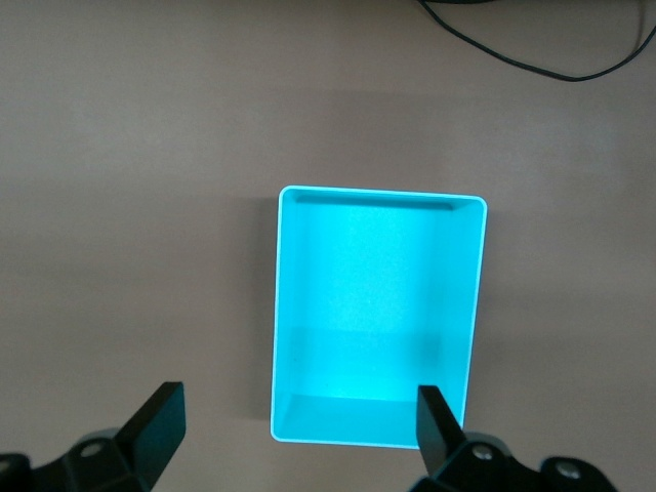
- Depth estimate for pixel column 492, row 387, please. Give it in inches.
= 23.2
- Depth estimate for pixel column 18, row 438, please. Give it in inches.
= 24.0
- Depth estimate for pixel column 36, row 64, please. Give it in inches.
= 21.4
